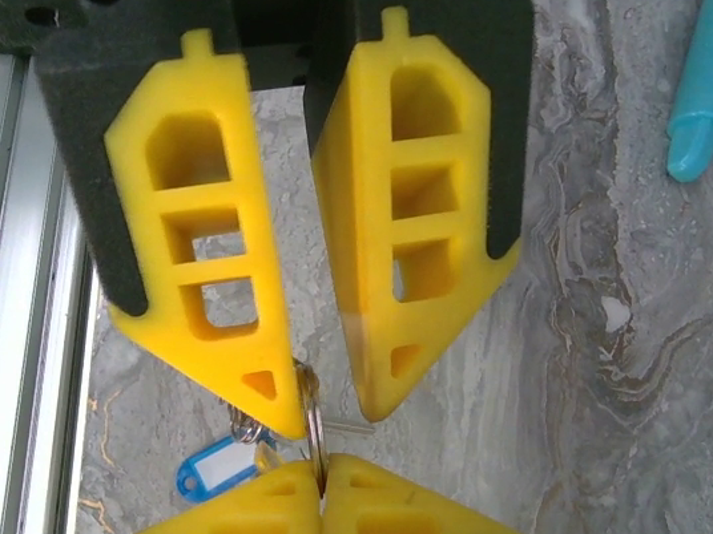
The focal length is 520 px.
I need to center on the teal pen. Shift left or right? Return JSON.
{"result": "right"}

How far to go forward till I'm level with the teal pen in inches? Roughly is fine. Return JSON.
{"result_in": 11}

